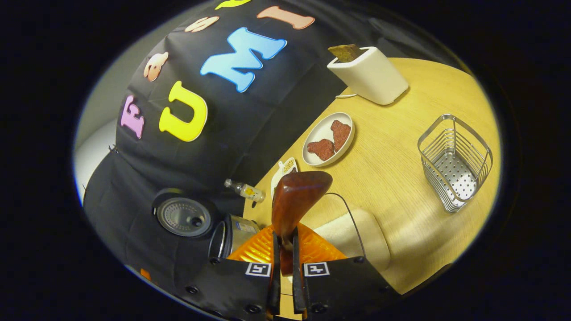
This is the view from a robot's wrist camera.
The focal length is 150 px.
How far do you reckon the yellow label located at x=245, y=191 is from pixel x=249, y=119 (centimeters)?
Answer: 40.0
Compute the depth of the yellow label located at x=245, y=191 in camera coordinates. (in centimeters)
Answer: 60.5
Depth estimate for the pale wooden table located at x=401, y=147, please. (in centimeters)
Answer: 22.8
